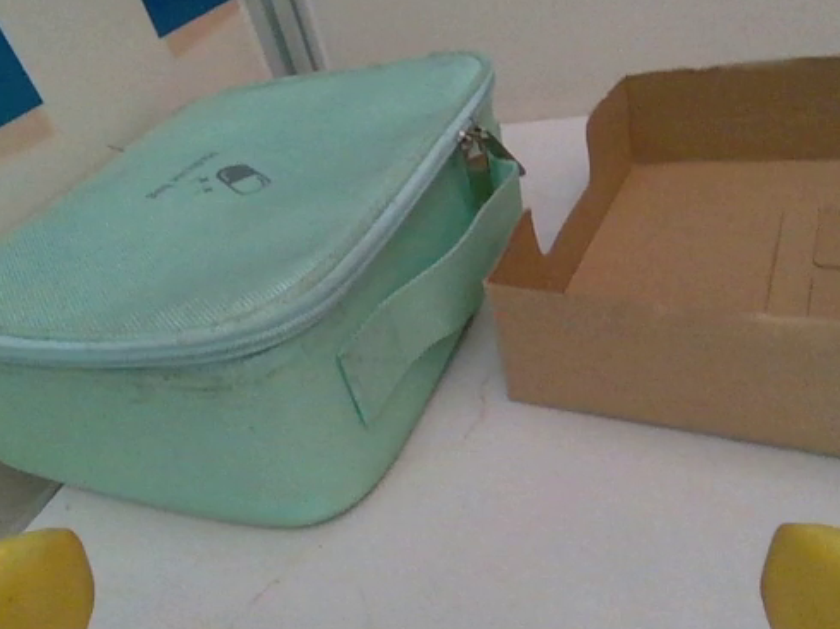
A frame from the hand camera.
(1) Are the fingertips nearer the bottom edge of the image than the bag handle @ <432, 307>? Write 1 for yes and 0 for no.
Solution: 1.
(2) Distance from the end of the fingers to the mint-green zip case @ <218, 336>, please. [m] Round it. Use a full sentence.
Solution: The gap from the gripper tips to the mint-green zip case @ <218, 336> is around 0.13 meters.
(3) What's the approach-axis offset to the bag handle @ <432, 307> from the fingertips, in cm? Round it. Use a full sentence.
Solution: Projected onto the approach axis, the distance from the fingertips to the bag handle @ <432, 307> comes to 17 centimeters.
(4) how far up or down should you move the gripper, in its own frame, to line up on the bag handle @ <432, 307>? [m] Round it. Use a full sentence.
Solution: The up/down move of the end effector in its own frame that lines it up with the bag handle @ <432, 307> is 0.04 meters down.
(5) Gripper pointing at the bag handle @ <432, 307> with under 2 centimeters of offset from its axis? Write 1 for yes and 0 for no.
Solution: 0
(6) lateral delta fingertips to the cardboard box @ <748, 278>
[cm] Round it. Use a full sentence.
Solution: The lateral move that lines the hand up with the cardboard box @ <748, 278> is 14 centimeters right.
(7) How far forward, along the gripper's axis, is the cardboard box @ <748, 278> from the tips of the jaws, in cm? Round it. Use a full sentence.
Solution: The gripper's remaining advance to be level with the cardboard box @ <748, 278> is 20 centimeters.
